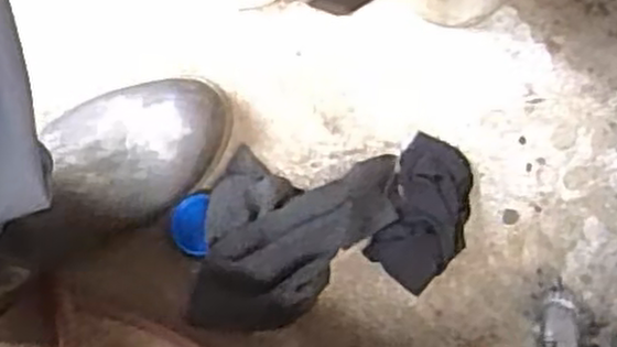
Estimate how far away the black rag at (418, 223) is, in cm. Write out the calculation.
Edge pixels: (453, 146), (399, 284)
Actual span ≈ 11.3 cm
Apparent span = √((453 − 399)² + (284 − 146)²) = 148 px
Focal length ≈ 800 px
Distance = focal length × actual span / apparent span = 800 × 11.3 / 148 = 61.1 cm
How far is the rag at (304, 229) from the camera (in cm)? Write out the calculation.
Edge pixels: (208, 218), (396, 218)
Actual span ≈ 13.9 cm
Apparent span = 396 − 208 = 188 px
Distance = focal length × actual span / apparent span = 800 × 13.9 / 188 = 59.1 cm
